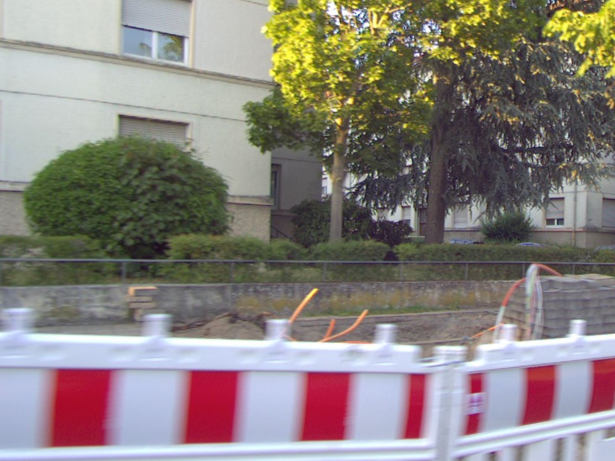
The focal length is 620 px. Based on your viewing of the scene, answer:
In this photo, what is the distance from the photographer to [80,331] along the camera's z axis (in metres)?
7.58

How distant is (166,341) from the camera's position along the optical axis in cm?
708

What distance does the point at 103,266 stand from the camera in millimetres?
9463

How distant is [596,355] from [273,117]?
347 inches

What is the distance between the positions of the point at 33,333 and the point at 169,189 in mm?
3552

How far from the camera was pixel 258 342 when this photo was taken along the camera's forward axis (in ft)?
23.2

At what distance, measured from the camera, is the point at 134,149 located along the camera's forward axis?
10.6m

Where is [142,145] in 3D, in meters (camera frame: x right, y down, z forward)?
(-2.53, -1.29, 10.42)

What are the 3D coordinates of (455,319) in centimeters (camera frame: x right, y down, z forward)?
(249, 145, 1011)

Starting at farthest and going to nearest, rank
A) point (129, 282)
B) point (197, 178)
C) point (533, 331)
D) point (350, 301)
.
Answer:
1. point (197, 178)
2. point (350, 301)
3. point (129, 282)
4. point (533, 331)

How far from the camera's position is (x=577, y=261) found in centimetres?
1270

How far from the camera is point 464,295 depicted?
36.4 ft

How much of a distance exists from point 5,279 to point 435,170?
42.0 ft

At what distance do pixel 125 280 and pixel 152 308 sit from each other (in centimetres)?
54

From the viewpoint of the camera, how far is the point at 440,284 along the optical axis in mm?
10903

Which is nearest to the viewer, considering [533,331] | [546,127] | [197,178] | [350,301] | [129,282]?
[533,331]

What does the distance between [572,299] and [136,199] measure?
7.06m

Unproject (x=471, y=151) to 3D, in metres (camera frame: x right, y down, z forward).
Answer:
(4.08, -1.90, 14.96)

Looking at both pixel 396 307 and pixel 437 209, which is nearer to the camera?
pixel 396 307

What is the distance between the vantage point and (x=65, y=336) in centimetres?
737

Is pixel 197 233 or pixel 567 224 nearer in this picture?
pixel 197 233

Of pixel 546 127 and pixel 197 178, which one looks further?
pixel 546 127

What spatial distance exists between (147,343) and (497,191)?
11.8m
